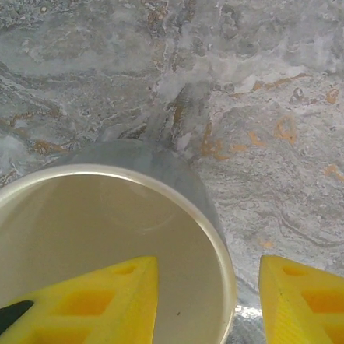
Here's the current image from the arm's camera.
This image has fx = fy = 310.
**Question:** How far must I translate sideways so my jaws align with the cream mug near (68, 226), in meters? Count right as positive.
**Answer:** -0.063

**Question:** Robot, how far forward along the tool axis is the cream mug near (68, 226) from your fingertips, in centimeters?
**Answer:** 4.0

